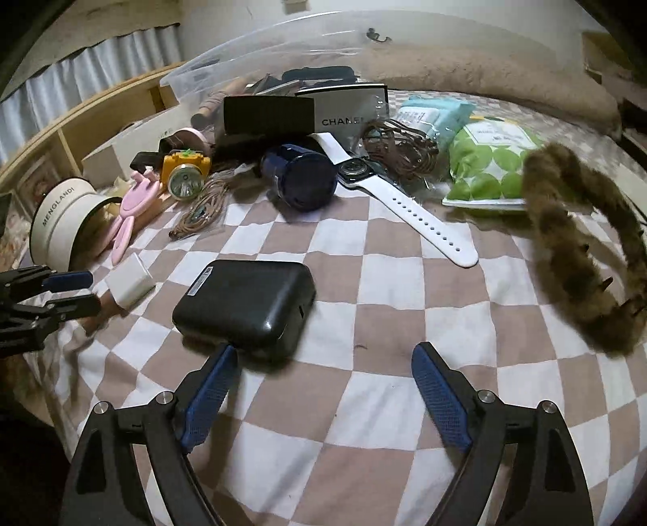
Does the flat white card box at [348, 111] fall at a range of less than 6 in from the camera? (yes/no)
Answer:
no
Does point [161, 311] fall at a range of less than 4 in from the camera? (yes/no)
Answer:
no
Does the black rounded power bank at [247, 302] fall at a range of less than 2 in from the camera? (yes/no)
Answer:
no
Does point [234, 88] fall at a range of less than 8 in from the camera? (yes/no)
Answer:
no
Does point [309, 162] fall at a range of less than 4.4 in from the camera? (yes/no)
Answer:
no
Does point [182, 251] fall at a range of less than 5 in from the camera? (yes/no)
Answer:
no
